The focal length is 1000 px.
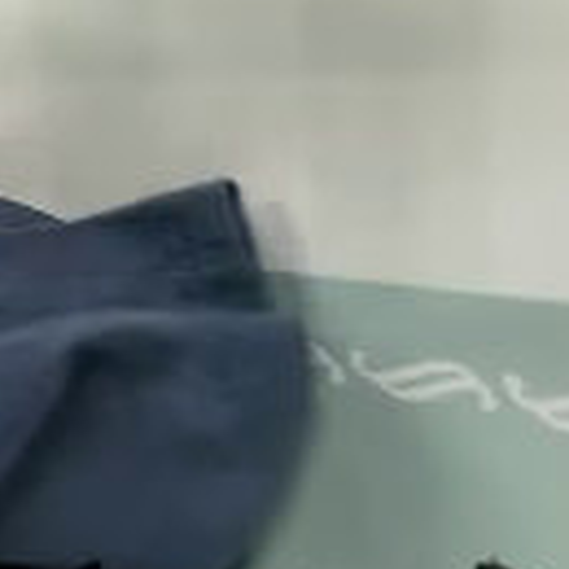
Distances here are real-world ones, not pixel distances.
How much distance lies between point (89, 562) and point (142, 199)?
0.09 m

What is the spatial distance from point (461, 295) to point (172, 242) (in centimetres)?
6.5

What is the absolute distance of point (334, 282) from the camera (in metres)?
0.21

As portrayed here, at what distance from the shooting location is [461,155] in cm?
19.0

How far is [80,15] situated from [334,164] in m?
0.08

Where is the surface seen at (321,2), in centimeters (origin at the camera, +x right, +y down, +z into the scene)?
(0.7, -5.4, 20.0)

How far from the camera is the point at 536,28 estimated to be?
176 mm

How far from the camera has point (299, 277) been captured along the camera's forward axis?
219 mm

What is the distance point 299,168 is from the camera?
8.37 inches

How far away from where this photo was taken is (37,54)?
0.830ft

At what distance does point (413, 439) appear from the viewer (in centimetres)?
21.2

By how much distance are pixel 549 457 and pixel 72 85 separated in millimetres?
142

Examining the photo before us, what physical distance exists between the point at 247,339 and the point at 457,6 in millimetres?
78

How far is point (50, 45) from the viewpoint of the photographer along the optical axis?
0.818ft

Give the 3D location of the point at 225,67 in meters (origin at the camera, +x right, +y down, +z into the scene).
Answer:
(-0.012, -0.045, 0.218)

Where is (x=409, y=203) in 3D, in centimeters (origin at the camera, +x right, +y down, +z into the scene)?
(2.4, -1.6, 19.8)

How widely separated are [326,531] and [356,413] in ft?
0.11

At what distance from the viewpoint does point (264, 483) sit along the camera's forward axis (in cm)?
22.8
